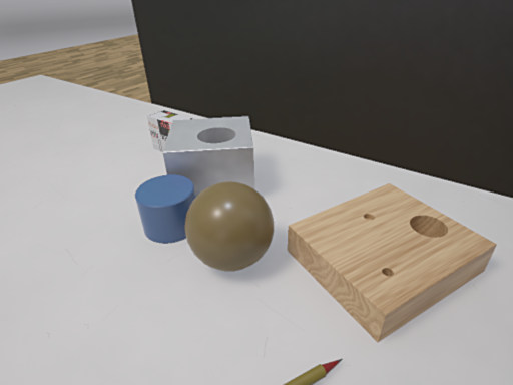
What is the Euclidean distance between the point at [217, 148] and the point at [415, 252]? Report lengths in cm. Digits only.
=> 18.0
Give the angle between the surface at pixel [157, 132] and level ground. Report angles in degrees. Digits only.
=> 90
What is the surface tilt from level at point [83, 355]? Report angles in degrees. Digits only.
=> 0
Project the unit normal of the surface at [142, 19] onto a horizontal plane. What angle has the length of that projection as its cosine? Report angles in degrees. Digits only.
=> 0
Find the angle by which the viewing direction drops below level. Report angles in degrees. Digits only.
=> 34
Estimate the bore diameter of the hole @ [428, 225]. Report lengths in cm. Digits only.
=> 2.7
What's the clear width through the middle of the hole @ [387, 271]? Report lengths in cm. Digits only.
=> 0.7
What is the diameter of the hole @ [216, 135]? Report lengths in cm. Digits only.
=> 3.8
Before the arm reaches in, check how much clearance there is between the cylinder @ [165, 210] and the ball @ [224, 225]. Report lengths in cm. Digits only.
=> 1.4
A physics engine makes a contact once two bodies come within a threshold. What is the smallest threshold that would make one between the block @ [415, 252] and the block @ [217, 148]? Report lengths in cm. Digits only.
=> 7.4
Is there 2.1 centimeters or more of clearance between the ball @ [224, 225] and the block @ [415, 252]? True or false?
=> False.
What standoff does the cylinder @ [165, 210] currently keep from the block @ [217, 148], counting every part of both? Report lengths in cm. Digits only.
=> 0.5
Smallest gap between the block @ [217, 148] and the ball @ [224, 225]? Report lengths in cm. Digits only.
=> 4.4
